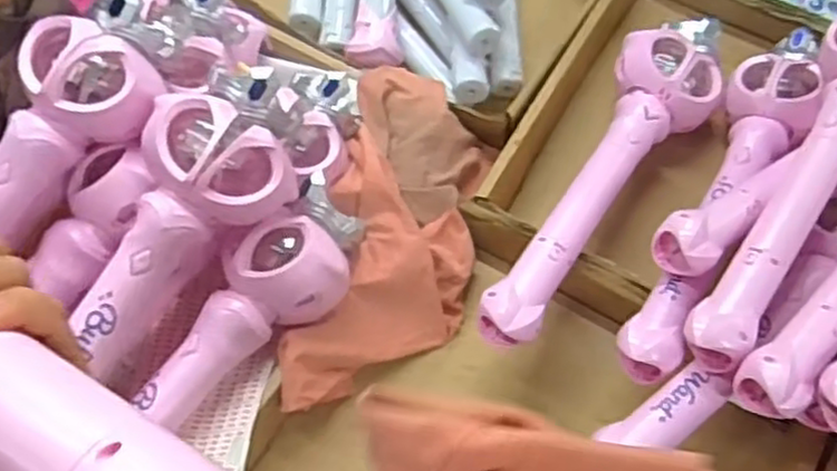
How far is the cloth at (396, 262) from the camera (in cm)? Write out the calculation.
Edge pixels: (405, 69), (300, 411)
Real span ≈ 29.5 cm
Span in pixels = √((405 − 300)² + (411 − 69)²) = 358 px
Focal length ≈ 790 px
Depth = focal length × real span ÷ span in pixels = 790 × 29.5 ÷ 358 = 65.1 cm
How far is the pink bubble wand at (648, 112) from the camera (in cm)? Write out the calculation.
Edge pixels: (699, 18), (518, 343)
Real span ≈ 31.3 cm
Span in pixels = √((699 − 518)² + (343 − 18)²) = 372 px
Depth = focal length × real span ÷ span in pixels = 790 × 31.3 ÷ 372 = 66.5 cm
